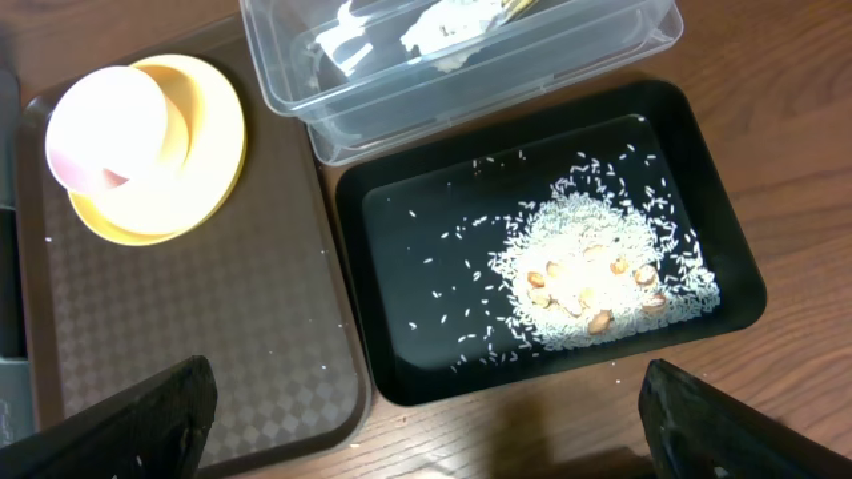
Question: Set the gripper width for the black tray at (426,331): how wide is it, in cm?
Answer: Roughly 19.6 centimeters.

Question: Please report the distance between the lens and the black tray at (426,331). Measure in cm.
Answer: Roughly 34.4 centimeters.

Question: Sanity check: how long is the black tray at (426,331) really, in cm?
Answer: Roughly 28.1 centimeters.

